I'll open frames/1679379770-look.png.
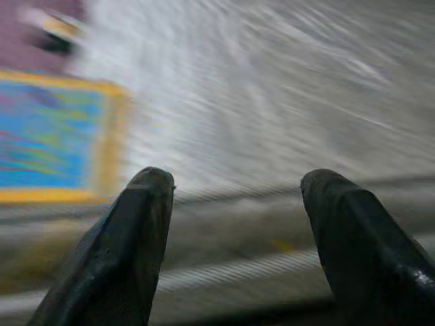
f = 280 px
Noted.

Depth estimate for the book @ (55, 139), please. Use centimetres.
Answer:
25.8 centimetres
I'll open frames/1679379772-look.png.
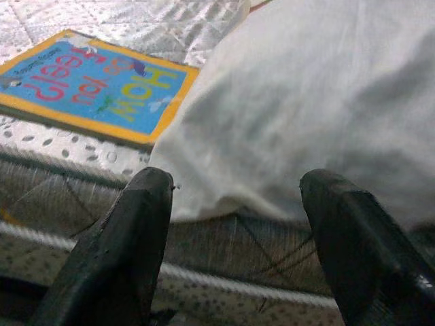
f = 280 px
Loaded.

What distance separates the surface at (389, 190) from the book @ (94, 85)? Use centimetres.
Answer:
28.9 centimetres
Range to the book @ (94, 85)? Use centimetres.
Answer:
30.0 centimetres
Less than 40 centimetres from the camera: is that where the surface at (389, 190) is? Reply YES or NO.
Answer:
YES
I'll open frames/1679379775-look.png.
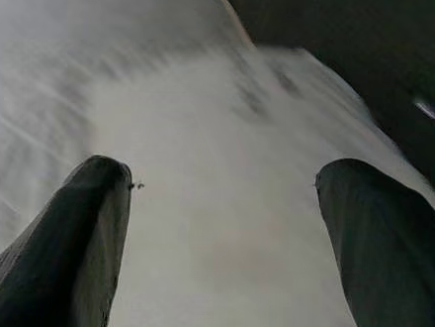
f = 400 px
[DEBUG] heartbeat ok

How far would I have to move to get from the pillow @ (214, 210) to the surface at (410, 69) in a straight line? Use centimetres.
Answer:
23.1 centimetres
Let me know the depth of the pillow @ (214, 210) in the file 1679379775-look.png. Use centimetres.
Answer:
26.7 centimetres
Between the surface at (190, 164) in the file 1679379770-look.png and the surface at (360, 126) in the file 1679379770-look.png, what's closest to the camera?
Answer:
The surface at (190, 164) in the file 1679379770-look.png
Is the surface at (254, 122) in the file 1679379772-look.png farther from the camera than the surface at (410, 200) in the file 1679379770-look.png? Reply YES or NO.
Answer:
NO
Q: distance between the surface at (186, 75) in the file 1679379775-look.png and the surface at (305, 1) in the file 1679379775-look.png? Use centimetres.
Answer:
25.4 centimetres
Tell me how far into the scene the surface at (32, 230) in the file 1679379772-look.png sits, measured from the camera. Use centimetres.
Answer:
23.7 centimetres
